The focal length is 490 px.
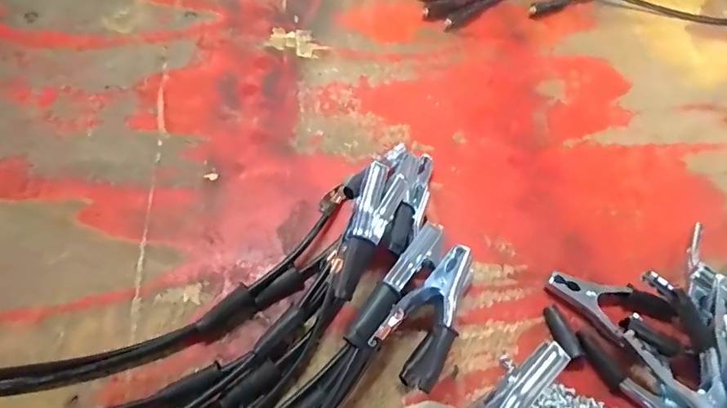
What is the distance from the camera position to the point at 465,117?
2.324ft

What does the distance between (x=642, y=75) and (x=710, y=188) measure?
219mm

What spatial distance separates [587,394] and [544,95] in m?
0.428

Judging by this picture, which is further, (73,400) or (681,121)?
(681,121)

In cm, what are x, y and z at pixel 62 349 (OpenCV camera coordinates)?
(-30.6, 14.8, 49.9)

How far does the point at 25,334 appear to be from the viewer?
1.644 feet

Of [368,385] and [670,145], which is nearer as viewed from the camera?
[368,385]

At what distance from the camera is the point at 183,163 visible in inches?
24.75

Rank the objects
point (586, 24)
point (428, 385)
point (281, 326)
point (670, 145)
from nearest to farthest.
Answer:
1. point (428, 385)
2. point (281, 326)
3. point (670, 145)
4. point (586, 24)

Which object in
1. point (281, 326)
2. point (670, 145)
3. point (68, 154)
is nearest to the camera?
point (281, 326)

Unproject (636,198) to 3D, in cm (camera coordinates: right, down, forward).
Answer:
(36.4, -0.7, 65.3)

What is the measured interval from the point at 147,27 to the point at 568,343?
29.00 inches

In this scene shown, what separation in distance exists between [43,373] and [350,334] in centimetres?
31.1

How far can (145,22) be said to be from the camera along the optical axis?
770mm

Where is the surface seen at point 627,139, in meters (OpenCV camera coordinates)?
(0.379, -0.093, 0.703)

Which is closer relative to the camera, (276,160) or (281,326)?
(281,326)

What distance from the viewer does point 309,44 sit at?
0.763 metres

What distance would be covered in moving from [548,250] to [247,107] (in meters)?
0.445

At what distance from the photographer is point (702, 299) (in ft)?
1.841

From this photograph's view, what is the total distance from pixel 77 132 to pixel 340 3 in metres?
0.451

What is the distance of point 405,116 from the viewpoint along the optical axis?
2.296ft

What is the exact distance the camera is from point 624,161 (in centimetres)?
68.3

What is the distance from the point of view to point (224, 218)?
23.51 inches
